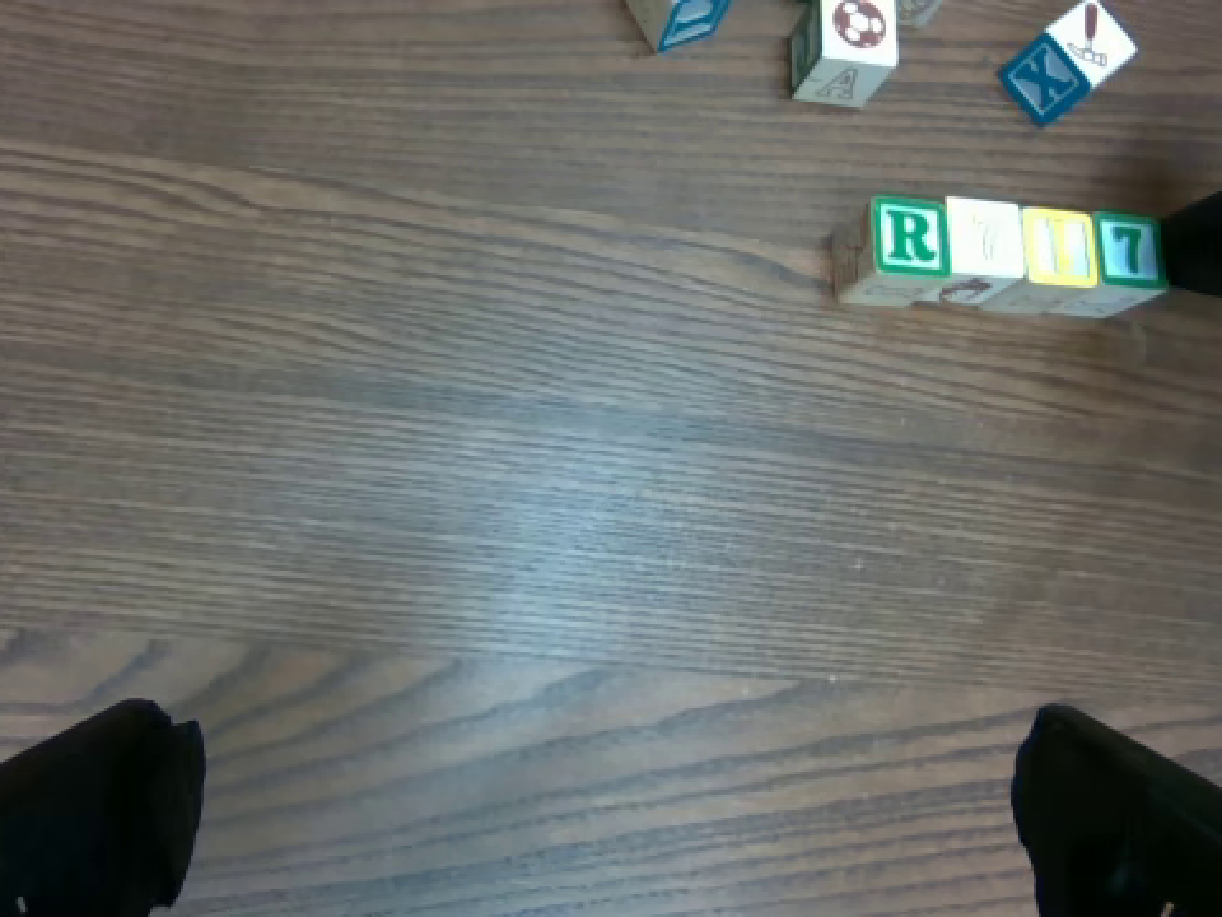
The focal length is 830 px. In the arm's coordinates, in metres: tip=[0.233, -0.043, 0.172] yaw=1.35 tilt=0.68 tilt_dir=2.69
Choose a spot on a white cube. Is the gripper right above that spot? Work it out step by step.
White cube: at (843, 42)
Going straight down, the gripper lands at: (473, 672)
Offset right in the picture ≈ 0.127 m
Offset up in the picture ≈ 0.228 m
Picture right, in the arm's axes = (cos(yaw), sin(yaw)) = (cos(1.35), sin(1.35)) = (0.219, 0.976)
Picture up, in the arm's axes = (-sin(yaw), cos(yaw)) = (-0.976, 0.219)
Move = offset right × picture right + offset up × picture up = 0.127 × (0.219, 0.976) + 0.228 × (-0.976, 0.219) = (-0.195, 0.174) m
Goal = tip + move = (0.233, -0.043) + (-0.195, 0.174) = (0.038, 0.131) m
Length of the move = √((-0.195)² + 0.174²) = 0.261 m
Lined up (within 0.02 m)? 0.261 ≥ 0.02, so no
